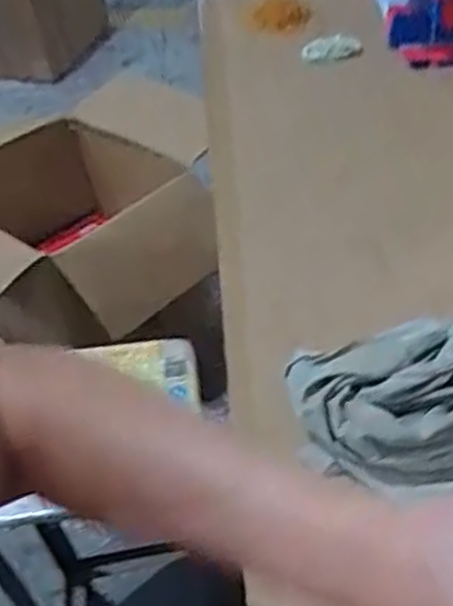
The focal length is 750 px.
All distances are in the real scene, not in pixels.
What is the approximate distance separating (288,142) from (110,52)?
72.54 inches

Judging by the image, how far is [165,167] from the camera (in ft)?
5.614

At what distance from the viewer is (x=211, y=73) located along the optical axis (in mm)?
1132

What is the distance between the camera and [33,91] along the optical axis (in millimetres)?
2574

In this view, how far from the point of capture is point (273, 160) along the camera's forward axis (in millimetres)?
1177

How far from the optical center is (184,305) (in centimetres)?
150.8

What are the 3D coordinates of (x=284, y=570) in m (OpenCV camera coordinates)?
(0.024, 0.112, 0.300)

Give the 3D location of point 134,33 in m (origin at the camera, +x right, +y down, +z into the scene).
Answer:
(-0.285, -0.866, 2.819)

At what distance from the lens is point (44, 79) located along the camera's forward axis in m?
2.598

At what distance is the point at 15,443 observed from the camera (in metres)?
0.327

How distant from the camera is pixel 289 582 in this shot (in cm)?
30.0

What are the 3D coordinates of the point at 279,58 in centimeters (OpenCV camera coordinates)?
(8.0, -32.3, 111.4)

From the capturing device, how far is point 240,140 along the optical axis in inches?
45.60

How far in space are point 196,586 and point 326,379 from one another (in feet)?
0.605
